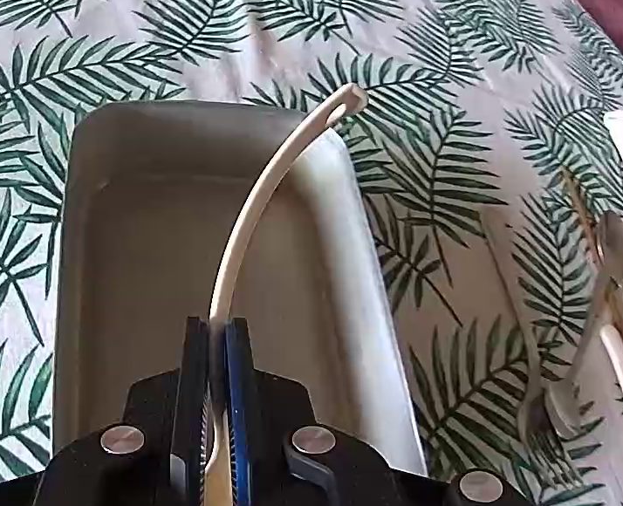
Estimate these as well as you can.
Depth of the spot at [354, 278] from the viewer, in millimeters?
228 millimetres
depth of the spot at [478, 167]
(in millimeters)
347 millimetres
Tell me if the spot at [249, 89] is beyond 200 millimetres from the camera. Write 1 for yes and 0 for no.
1
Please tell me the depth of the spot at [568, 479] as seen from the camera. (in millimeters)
247 millimetres
